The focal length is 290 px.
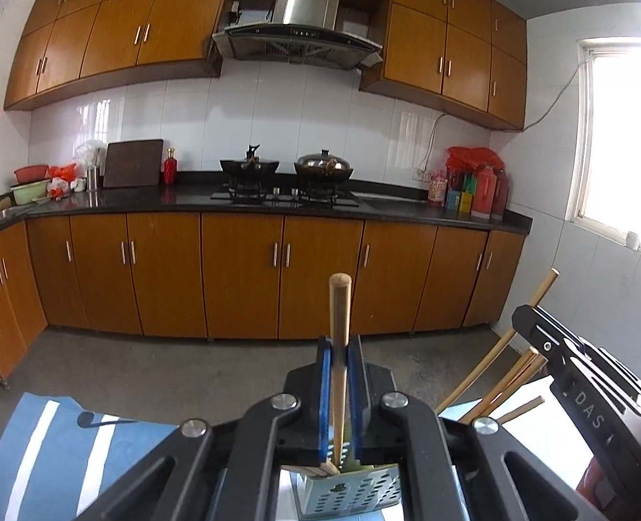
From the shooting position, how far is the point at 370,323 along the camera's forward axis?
1.543 m

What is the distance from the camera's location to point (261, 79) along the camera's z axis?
1.484m

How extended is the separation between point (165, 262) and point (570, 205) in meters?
2.169

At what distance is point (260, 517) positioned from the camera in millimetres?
39

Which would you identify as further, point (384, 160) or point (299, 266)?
point (384, 160)

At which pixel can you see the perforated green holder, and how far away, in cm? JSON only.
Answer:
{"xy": [353, 495], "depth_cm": 21.6}

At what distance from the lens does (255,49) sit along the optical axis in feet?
4.082

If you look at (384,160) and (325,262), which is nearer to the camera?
(325,262)

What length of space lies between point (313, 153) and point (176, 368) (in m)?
1.413

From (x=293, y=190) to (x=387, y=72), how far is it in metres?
0.799

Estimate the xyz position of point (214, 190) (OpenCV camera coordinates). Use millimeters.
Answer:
(-553, -364, 1424)

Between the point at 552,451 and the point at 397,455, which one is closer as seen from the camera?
the point at 397,455

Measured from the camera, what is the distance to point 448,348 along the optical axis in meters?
1.578

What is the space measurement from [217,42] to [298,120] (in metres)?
0.691

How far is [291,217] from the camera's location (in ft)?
4.114

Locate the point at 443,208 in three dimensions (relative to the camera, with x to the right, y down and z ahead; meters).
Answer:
(0.778, -0.335, 1.726)

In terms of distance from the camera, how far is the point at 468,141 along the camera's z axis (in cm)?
183.4

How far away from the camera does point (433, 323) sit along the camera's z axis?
64.29 inches
